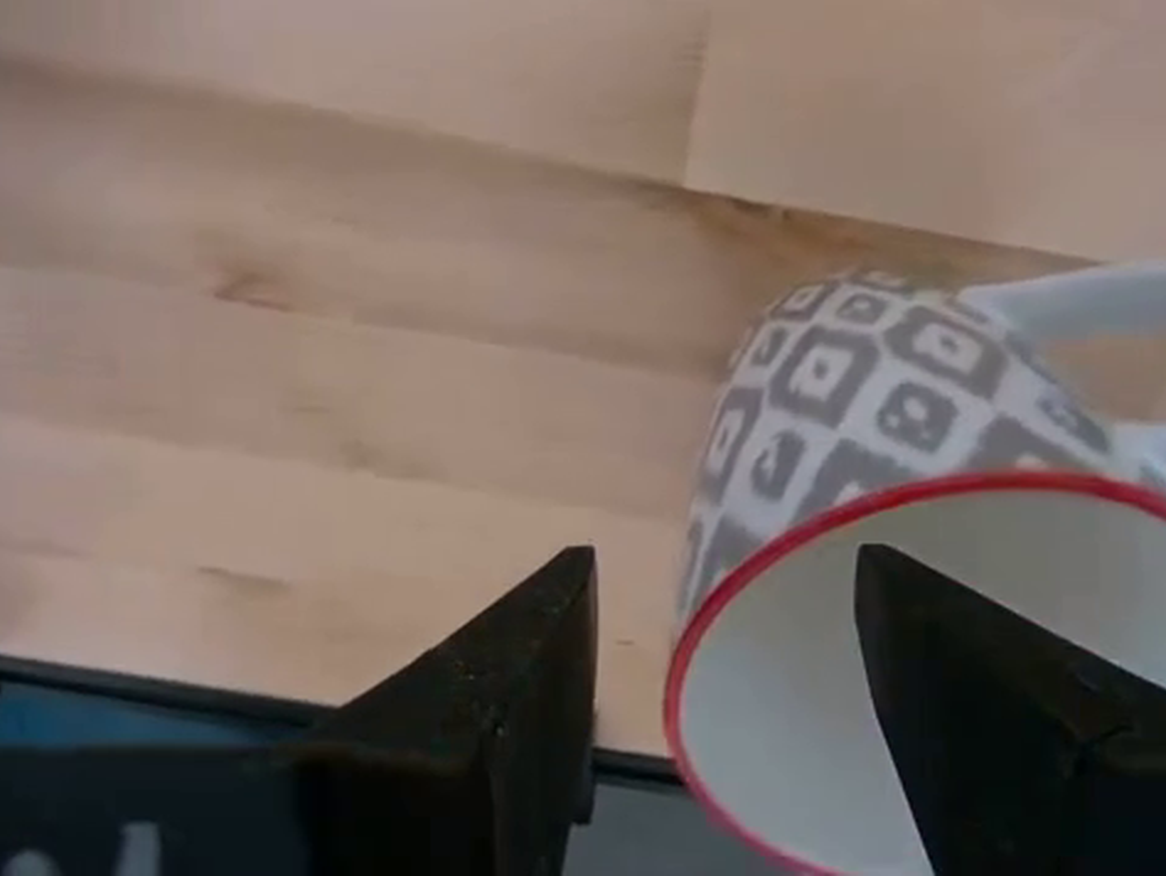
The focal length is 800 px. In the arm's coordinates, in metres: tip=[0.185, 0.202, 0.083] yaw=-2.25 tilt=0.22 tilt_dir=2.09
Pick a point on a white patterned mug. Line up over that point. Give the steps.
White patterned mug: pixel (904, 436)
Where the gripper would land: (740, 570)
Error right in the picture ≈ 0.020 m
Error up in the picture ≈ 0.020 m
Picture right, in the arm's axes = (cos(yaw), sin(yaw)) = (cos(-2.25), sin(-2.25)) = (-0.628, -0.778)
Picture up, in the arm's axes = (-sin(yaw), cos(yaw)) = (0.778, -0.628)
Move = error right * picture right + error up * picture up = 0.020 * (-0.628, -0.778) + 0.020 * (0.778, -0.628) = (0.003, -0.028) m
Goal = tip + move = (0.185, 0.202) + (0.003, -0.028) = (0.188, 0.174) m
Length of the move = sqrt(0.003^2 + (-0.028)^2) = 0.028 m
Lined up before moving (within 0.02 m)? 0.028 >= 0.02, so no
